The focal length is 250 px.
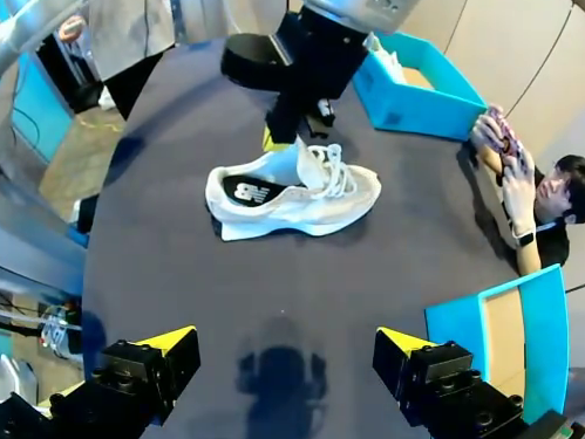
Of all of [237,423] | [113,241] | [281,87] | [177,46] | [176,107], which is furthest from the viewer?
[177,46]

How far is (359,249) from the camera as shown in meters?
0.407

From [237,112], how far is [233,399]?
1.922 feet

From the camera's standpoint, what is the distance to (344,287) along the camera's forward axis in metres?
0.378

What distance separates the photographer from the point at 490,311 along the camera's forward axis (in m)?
0.354

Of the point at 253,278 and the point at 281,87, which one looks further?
the point at 253,278

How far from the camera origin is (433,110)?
0.469m

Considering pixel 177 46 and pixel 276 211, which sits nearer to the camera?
pixel 276 211

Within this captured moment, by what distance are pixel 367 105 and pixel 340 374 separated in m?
0.584

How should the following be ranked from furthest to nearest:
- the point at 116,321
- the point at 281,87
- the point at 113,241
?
the point at 113,241, the point at 116,321, the point at 281,87

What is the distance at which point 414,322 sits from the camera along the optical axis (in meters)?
0.355

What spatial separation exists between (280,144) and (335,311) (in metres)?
0.258

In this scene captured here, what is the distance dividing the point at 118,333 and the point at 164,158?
0.369 meters

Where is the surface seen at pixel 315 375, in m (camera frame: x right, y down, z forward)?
(0.037, 0.233, 0.317)

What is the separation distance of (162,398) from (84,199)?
1.247 metres

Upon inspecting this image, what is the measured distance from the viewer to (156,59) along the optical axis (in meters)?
0.727

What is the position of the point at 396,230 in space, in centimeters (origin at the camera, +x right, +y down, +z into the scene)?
(19.2, 1.7, 42.7)

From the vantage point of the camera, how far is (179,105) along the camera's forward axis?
0.561m

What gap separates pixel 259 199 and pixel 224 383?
0.947ft

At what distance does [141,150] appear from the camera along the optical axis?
49.2cm

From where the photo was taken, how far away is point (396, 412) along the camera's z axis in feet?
0.937

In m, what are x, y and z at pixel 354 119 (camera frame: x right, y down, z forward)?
(0.148, -0.241, 0.548)

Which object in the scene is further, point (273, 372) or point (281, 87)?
point (273, 372)
